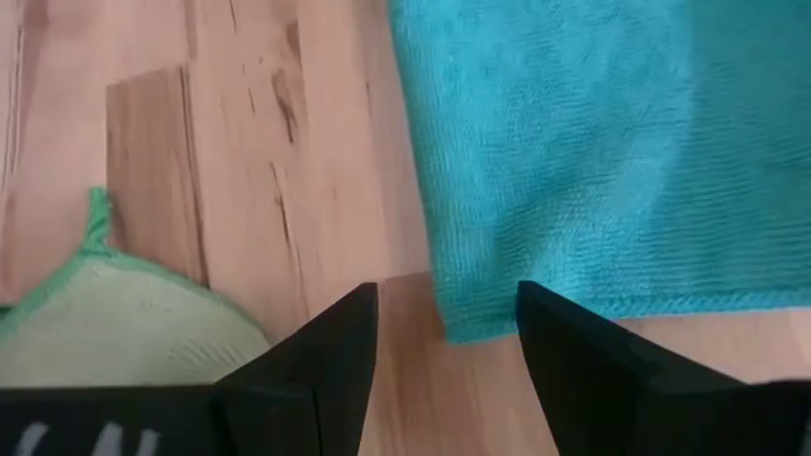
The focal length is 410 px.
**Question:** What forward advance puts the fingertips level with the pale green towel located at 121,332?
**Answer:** 3.2 centimetres

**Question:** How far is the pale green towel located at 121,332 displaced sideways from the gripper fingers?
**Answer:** 11.9 centimetres left

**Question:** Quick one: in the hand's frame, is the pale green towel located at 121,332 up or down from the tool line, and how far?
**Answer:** 3.3 centimetres down

